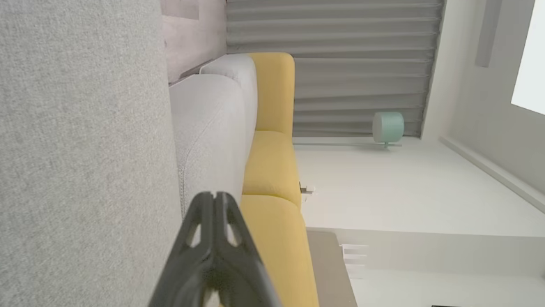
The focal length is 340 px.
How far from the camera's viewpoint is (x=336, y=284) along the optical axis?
5.325 ft

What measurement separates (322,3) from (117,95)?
3.517 m

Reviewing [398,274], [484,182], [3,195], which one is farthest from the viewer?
[484,182]

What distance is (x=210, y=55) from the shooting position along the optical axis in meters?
2.592

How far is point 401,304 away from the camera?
1852mm

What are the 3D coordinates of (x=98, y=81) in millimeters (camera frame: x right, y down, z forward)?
(-109, -46, 203)

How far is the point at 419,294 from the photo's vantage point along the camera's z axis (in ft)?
6.357

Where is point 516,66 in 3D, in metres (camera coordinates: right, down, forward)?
(1.826, -0.650, 2.911)

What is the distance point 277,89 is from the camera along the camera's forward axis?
9.279ft

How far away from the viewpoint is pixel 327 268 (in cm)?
173.0

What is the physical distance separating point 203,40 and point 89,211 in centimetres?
231.3

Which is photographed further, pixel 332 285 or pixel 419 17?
pixel 419 17

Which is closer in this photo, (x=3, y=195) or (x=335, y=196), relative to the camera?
(x=3, y=195)

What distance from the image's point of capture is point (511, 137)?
2.919m

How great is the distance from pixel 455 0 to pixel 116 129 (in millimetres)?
3791

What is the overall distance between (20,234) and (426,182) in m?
2.939

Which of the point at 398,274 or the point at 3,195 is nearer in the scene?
the point at 3,195

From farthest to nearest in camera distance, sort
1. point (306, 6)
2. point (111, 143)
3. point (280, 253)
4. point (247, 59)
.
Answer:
point (306, 6)
point (247, 59)
point (280, 253)
point (111, 143)

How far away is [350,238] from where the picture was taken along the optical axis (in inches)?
81.99

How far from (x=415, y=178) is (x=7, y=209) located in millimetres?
2960

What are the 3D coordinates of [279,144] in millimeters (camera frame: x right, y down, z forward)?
(44, -67, 2554)

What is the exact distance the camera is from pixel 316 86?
369.2 cm

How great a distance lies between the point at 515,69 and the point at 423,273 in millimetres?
1823
